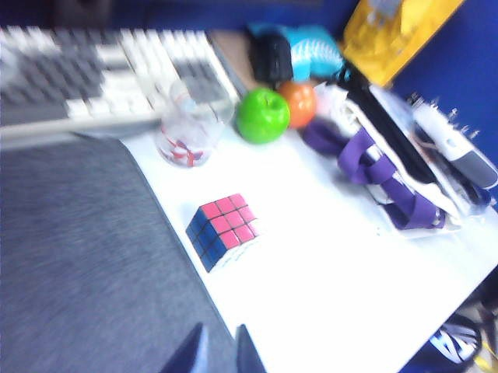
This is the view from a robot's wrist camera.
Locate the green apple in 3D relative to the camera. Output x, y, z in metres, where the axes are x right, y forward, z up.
(0.011, 0.498, 0.101)

